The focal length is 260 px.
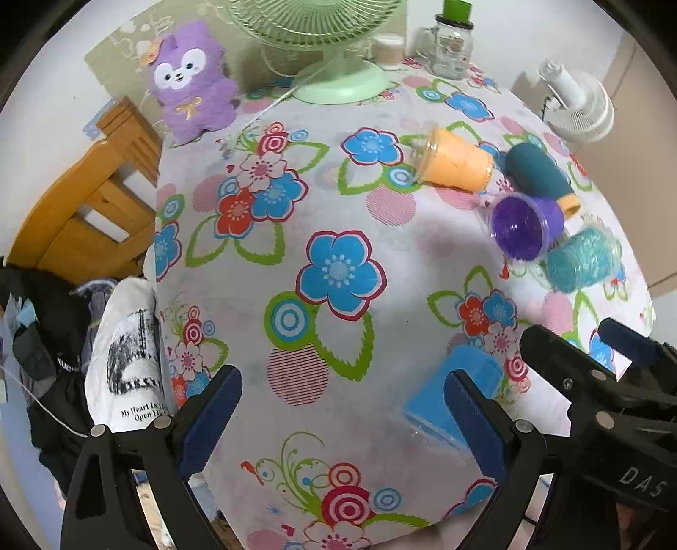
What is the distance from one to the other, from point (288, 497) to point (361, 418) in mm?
115

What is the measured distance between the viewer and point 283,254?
0.875ft

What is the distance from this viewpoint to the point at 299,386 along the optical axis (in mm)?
228

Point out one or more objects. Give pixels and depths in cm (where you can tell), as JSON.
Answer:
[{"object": "flowered tablecloth", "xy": [338, 270], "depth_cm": 25.6}, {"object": "glittery turquoise cup", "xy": [582, 260]}, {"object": "orange cup", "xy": [455, 163], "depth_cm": 22.2}, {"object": "purple cup", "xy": [525, 226], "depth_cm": 20.8}, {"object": "small pale jar", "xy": [387, 50]}, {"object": "green desk fan", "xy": [334, 46]}]

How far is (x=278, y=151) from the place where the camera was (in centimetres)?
31.3

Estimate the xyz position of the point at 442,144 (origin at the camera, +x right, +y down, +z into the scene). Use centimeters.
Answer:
(10.1, -15.1, 21.5)

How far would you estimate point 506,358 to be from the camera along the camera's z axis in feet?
0.71

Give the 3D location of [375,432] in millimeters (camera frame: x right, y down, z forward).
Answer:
(31, 125, 211)

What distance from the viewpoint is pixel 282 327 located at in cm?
24.6

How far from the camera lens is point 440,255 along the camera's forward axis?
25.1cm

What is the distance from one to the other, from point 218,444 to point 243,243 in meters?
0.22

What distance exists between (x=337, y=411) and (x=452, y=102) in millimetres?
485

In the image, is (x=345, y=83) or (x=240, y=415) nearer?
(x=240, y=415)

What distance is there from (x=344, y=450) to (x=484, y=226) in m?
0.28

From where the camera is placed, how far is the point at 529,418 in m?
0.20

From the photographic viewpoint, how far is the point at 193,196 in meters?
0.31

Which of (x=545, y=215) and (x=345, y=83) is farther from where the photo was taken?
(x=345, y=83)

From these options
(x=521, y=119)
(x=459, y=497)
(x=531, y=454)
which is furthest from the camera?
(x=521, y=119)
